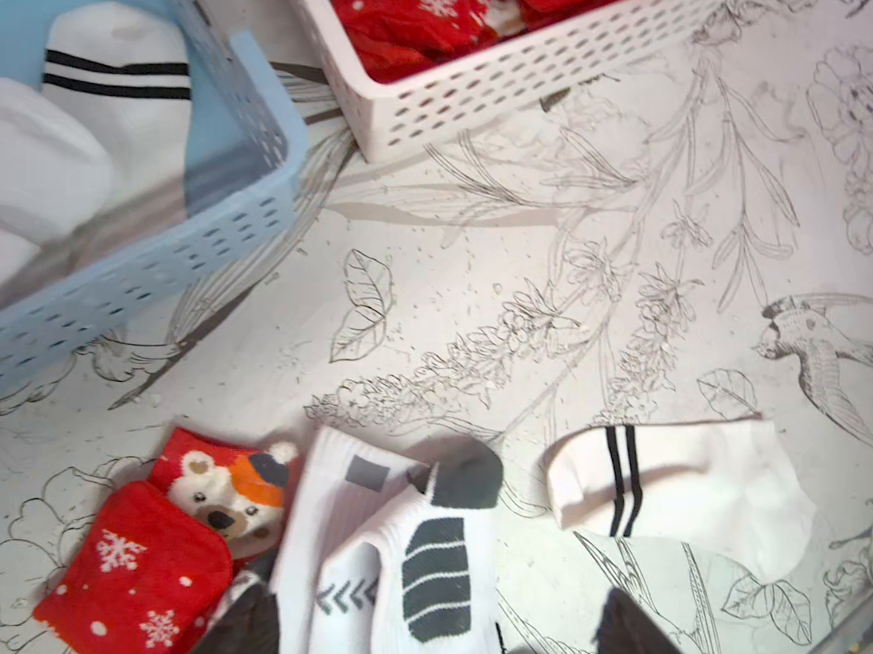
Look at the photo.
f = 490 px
Q1. What's the horizontal offset of the red snowflake sock seen at <130, 605> from the tool tip in this view in cm?
A1. Should be 14.4 centimeters left.

Q2. Give the along-axis distance from the fingertip plane to the red snowflake sock seen at <130, 605>. In cm, please.
A2. Around 8.9 centimeters to go.

